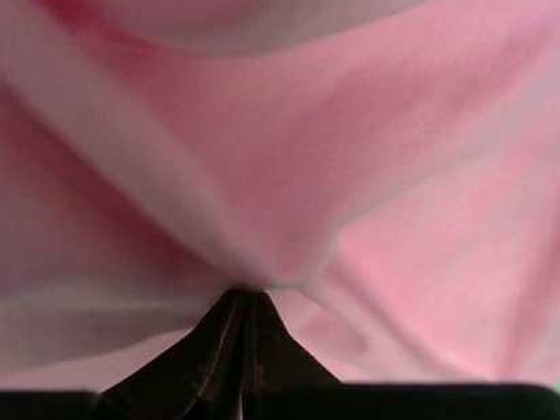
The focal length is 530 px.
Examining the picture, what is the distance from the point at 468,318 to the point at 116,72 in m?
0.18

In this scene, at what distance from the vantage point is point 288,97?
0.12m

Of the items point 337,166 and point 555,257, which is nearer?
point 337,166

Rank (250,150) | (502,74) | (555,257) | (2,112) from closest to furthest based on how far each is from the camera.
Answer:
(2,112) < (250,150) < (502,74) < (555,257)

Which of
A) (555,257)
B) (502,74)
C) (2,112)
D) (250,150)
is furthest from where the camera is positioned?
(555,257)

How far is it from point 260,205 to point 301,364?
0.05 meters

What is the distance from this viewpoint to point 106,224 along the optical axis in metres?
0.12

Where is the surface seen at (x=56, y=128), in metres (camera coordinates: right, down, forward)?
(-0.042, -0.015, 0.098)

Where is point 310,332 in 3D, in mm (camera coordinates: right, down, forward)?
(10, 40, 173)

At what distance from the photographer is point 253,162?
0.12 metres

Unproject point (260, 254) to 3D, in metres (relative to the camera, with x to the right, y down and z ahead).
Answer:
(-0.005, 0.012, 0.140)

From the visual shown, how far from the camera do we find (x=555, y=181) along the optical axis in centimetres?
19.8

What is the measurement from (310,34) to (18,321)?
92mm

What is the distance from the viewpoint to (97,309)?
12.9 centimetres

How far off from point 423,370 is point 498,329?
0.04m

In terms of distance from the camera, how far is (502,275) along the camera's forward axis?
8.59 inches

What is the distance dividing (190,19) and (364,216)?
78mm

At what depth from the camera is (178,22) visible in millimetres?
96

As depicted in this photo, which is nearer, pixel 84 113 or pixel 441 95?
pixel 84 113

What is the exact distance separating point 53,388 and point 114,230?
54mm

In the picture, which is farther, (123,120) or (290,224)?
(290,224)

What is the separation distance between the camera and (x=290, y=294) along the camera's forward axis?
0.16 metres

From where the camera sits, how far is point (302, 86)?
0.12 metres
